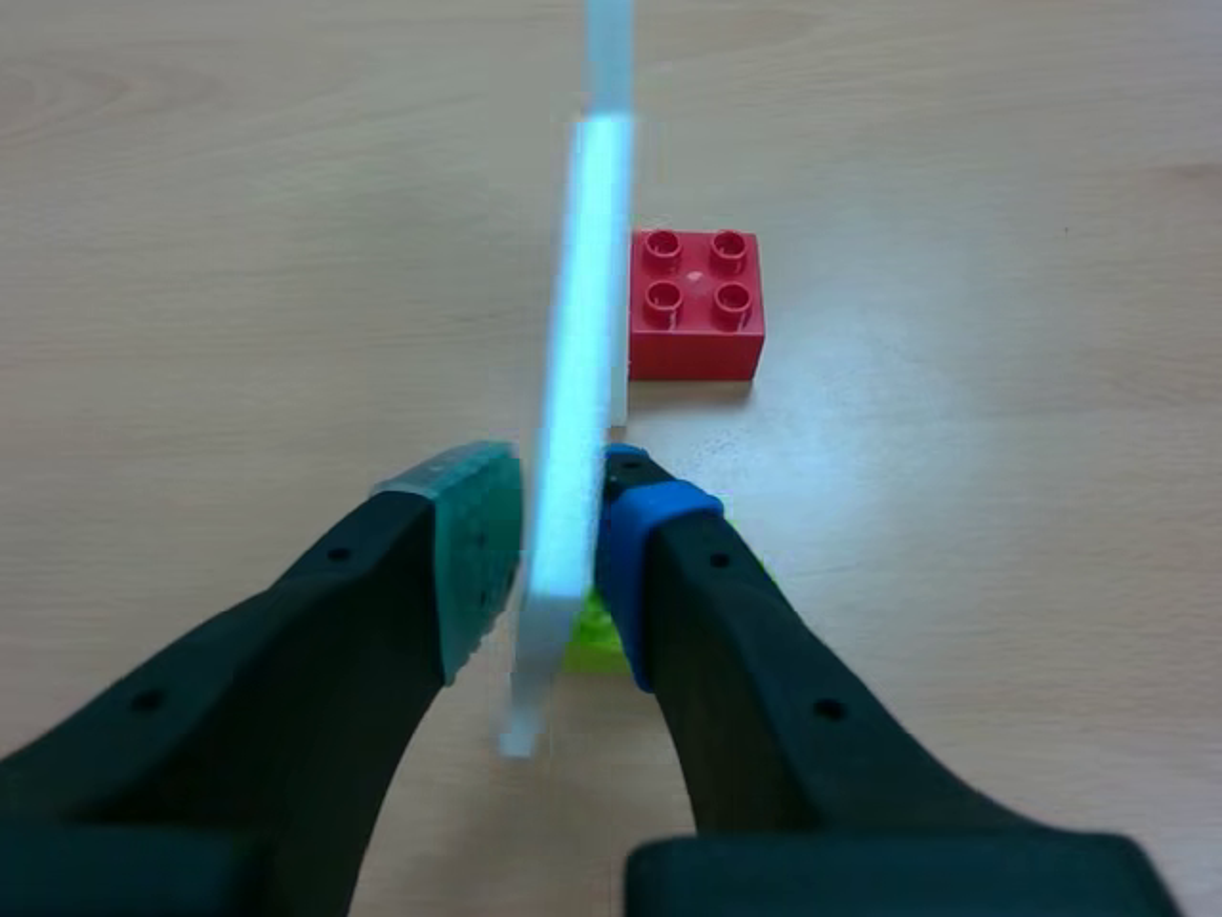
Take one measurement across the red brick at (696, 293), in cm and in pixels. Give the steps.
Physical size: about 3.7 cm
Edge pixels: (696, 234), (696, 381)
Size in the image = 381 - 234 = 147 px
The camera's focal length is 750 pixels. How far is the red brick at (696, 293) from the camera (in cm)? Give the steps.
Depth = focal length * physical size / size in the image = 750 * 3.7 / 147 = 18.9 cm
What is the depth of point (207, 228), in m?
0.229
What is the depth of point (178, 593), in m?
0.179
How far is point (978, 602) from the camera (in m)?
0.168
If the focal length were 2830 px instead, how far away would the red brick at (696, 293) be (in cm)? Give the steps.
Depth = focal length * physical size / size in the image = 2830 * 3.7 / 147 = 71.2 cm
